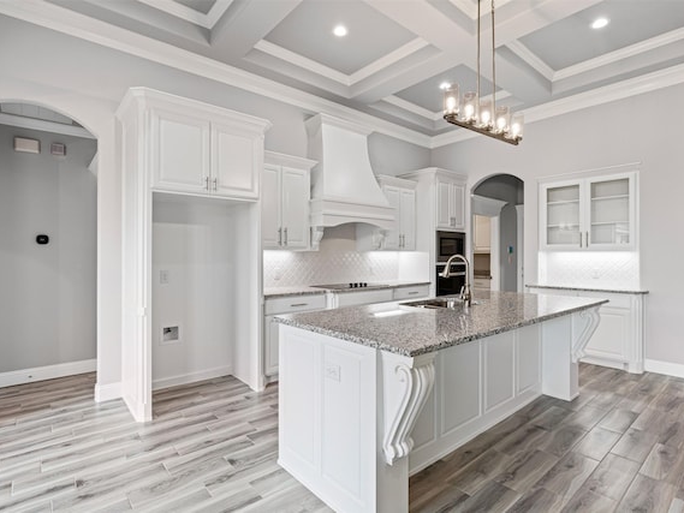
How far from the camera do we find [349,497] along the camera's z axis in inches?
76.5

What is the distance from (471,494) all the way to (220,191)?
2.93 meters

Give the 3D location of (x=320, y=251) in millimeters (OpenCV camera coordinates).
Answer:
(-278, -62, 5035)

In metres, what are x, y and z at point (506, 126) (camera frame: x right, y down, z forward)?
(1.27, -1.00, 3.04)

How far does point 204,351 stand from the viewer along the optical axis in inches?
161

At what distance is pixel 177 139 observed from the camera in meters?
3.24

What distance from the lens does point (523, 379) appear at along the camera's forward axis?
331 centimetres

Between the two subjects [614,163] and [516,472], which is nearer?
[516,472]

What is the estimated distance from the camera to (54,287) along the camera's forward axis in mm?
4171

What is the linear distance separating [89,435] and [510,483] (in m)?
2.84

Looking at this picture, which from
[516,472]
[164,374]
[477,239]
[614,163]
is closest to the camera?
[516,472]

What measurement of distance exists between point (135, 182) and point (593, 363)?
17.2ft

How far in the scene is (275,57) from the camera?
13.5ft

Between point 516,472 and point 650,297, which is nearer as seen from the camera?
point 516,472

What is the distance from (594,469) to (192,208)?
152 inches

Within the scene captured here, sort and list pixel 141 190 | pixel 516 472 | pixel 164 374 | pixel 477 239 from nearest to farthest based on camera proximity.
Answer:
pixel 516 472
pixel 141 190
pixel 164 374
pixel 477 239

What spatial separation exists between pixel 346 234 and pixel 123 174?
2782 millimetres

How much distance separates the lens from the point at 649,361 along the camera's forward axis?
14.3 feet

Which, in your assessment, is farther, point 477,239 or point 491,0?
point 477,239

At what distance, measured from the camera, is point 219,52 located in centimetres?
382

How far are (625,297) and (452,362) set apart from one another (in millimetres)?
3058

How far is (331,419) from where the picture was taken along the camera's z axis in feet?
6.69

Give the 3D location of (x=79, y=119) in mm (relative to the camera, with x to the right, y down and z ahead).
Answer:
(-2215, -1158, 3311)
